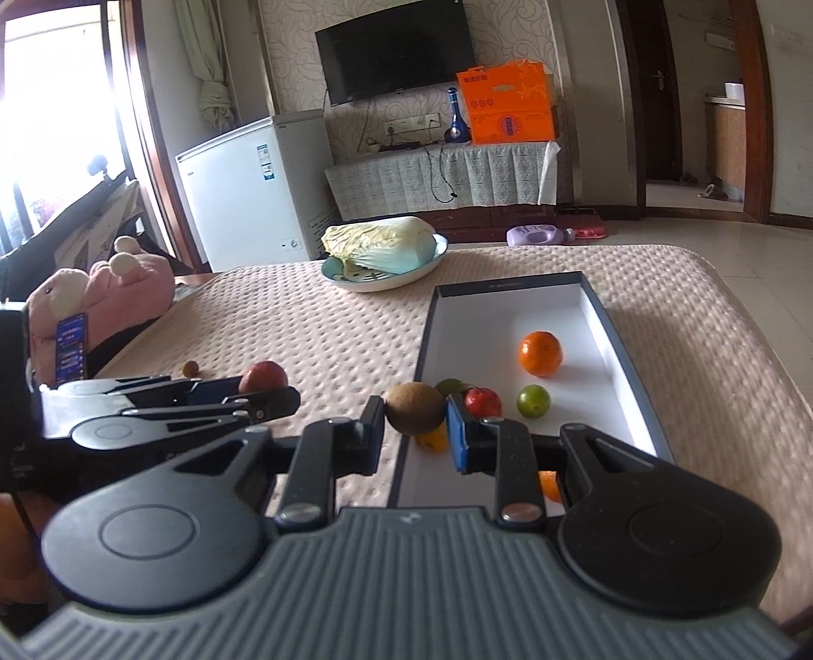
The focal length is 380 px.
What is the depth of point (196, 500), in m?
0.05
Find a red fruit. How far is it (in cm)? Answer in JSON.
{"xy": [260, 376], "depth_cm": 22.9}
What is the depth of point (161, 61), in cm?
172.9
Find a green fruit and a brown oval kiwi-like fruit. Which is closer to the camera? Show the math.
Green fruit: pixel (534, 399), depth: about 27.3 cm
Brown oval kiwi-like fruit: pixel (413, 406), depth: about 13.1 cm
Comparison: 13.1 < 27.3
Closer to the camera: brown oval kiwi-like fruit
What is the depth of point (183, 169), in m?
1.93
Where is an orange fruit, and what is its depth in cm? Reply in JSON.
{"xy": [540, 356], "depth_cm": 30.9}
